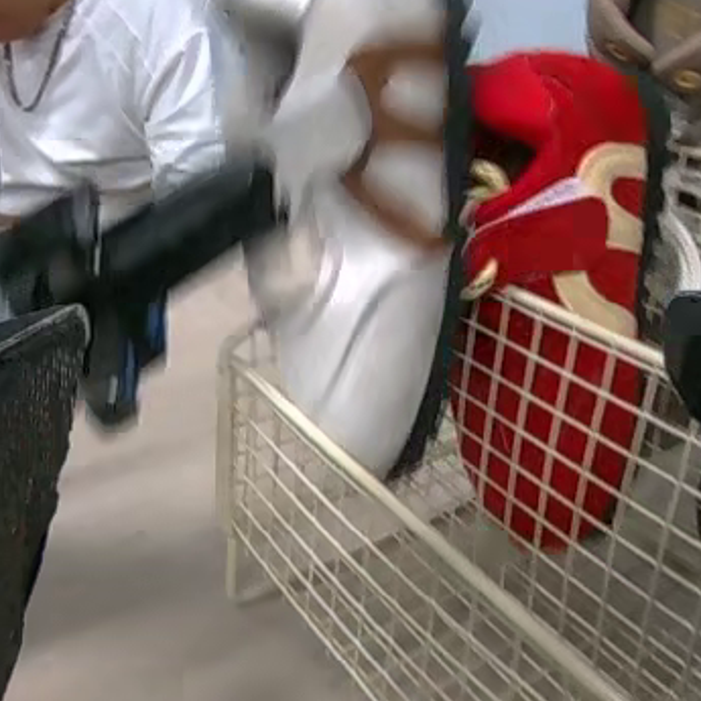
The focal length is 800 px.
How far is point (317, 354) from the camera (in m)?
0.219
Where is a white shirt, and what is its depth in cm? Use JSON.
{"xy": [124, 116], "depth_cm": 94.1}
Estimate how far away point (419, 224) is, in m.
0.211
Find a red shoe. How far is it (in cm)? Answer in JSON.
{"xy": [563, 208], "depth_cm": 22.3}
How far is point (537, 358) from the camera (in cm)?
23.2
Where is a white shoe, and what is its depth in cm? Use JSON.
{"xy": [346, 94], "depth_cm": 20.7}
